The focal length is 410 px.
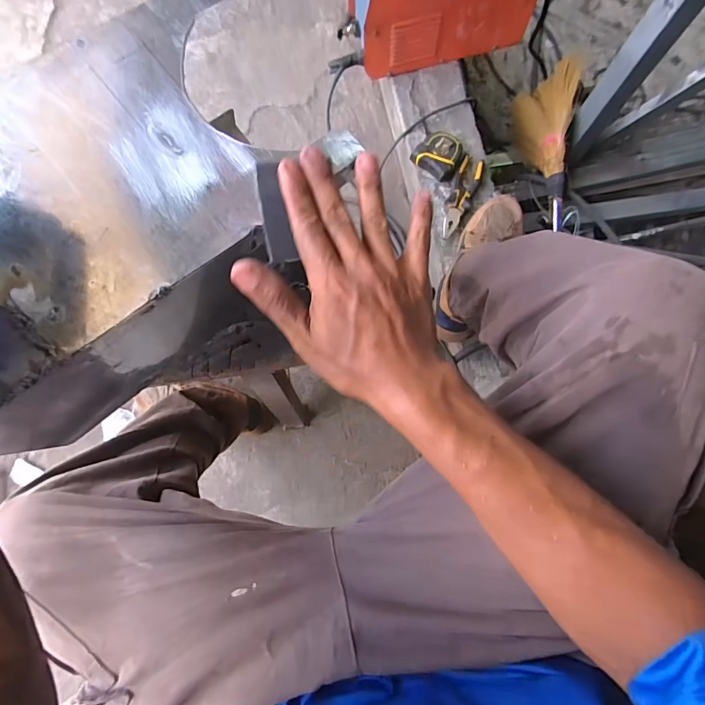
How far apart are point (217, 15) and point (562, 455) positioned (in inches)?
48.91

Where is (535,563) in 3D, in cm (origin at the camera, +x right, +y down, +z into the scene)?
(11.3, 12.9, 25.4)

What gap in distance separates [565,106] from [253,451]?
3.134ft

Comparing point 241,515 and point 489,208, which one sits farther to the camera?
point 489,208

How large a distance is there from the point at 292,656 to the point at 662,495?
31.2 cm

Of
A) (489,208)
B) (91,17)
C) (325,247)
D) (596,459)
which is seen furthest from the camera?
(91,17)

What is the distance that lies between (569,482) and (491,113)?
1303 mm

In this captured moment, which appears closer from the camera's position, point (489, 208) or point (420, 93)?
point (489, 208)

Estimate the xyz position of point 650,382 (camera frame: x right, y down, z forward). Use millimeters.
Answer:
(206, 21, 286)

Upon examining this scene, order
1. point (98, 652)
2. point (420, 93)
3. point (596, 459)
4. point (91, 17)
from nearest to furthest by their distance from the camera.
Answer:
point (596, 459)
point (98, 652)
point (420, 93)
point (91, 17)

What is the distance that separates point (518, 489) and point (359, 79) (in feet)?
3.380

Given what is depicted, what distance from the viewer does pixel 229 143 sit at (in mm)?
292

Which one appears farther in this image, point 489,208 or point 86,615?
point 489,208

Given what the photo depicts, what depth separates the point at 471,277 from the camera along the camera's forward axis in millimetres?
601

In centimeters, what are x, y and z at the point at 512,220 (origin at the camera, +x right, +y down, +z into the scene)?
(28.2, -23.3, 73.0)

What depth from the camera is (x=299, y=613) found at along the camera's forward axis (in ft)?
1.170

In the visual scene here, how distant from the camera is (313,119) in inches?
37.69

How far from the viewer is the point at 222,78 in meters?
0.995

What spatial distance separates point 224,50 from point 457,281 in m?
0.868

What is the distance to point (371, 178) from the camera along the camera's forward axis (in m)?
0.291

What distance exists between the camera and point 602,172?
99.0cm

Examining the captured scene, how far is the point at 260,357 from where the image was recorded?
464mm

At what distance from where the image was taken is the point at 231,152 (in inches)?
11.46
